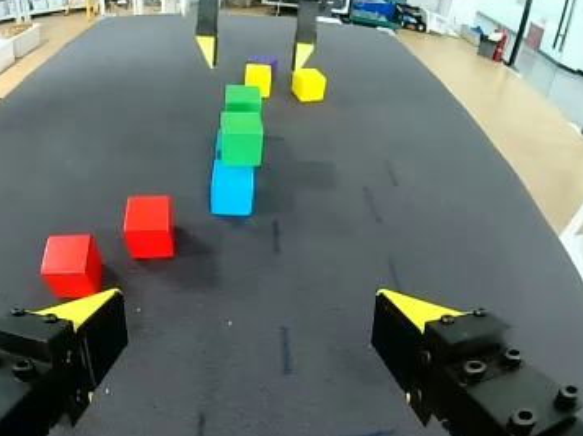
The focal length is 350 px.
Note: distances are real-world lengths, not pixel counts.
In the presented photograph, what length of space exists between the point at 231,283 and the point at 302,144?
17.1cm

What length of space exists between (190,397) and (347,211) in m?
0.18

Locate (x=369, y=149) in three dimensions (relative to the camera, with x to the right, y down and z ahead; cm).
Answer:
(8.1, -6.9, 34.5)

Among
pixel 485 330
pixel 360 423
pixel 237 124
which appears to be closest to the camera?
pixel 485 330

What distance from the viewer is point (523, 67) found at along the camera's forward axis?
336.2cm

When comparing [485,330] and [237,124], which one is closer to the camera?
[485,330]

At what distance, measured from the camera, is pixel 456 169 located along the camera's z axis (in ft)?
1.12

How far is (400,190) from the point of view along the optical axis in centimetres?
30.6

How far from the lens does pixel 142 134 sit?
0.32 metres

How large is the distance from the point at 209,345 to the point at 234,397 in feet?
0.12

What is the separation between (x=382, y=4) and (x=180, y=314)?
4258 millimetres

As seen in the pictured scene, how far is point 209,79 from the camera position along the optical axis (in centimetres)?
41.5

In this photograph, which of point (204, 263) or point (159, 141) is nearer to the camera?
point (204, 263)

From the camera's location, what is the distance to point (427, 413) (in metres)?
0.07

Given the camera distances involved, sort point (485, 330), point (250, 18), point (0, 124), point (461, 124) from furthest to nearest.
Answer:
point (250, 18)
point (461, 124)
point (0, 124)
point (485, 330)

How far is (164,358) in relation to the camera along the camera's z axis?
176 mm

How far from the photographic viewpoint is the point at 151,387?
0.532 ft

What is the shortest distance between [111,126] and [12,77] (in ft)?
8.78

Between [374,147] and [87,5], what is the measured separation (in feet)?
13.18

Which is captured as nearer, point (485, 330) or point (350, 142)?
point (485, 330)

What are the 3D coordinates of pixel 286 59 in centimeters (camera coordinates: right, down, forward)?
(-0.5, -24.1, 49.0)

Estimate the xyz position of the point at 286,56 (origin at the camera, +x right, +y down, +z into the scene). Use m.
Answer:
(-0.005, -0.253, 0.502)

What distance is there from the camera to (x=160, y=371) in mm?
170
